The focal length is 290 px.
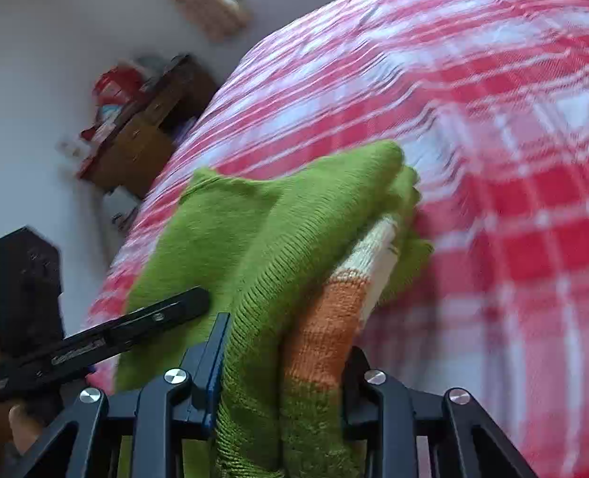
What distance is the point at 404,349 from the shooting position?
138mm

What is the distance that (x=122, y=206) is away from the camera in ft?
5.627

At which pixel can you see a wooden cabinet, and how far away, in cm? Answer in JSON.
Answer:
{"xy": [146, 129], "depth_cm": 153.7}

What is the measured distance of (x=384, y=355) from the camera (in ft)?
0.466

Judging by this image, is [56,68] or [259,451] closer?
[259,451]

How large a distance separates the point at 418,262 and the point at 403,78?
0.748 ft

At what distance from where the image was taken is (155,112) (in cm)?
161.3

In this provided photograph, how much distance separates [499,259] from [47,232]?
2.129 m

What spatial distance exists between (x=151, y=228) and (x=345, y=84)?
0.379m

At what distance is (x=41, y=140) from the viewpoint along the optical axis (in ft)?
4.494

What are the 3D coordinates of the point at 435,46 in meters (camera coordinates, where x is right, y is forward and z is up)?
(0.182, 0.272, 0.240)

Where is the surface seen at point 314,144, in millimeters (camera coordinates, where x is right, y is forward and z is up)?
(22, 306, 104)

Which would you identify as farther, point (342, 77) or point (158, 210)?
point (158, 210)

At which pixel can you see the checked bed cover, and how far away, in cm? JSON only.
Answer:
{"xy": [481, 134], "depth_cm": 17.8}

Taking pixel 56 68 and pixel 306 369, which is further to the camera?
pixel 56 68

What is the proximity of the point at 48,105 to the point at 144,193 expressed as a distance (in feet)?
3.741

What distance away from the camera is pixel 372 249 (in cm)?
10.7

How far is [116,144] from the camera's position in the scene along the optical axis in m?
1.365

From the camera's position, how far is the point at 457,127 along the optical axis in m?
0.187
